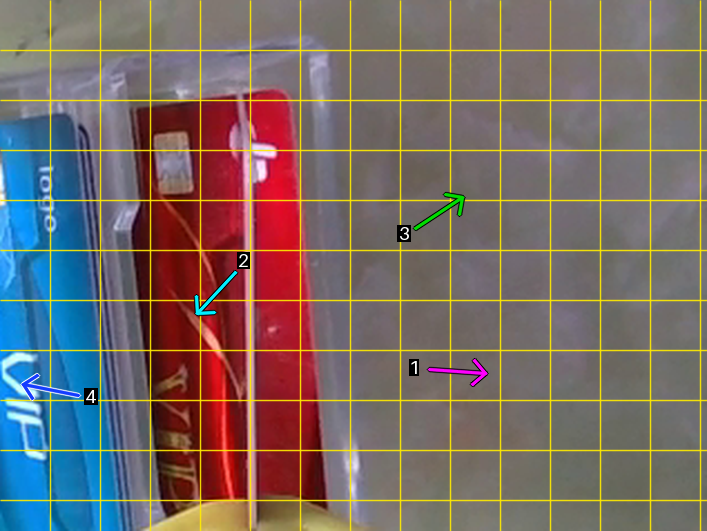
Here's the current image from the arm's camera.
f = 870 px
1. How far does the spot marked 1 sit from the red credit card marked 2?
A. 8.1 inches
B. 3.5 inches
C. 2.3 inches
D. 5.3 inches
B. 3.5 inches
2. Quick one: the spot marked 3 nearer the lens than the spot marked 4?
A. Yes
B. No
B. No
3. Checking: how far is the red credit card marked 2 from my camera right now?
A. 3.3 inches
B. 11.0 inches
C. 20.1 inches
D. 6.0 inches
D. 6.0 inches
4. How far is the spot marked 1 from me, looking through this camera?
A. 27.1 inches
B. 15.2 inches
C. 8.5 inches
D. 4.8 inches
C. 8.5 inches
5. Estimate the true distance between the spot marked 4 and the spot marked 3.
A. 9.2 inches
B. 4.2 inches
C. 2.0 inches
B. 4.2 inches
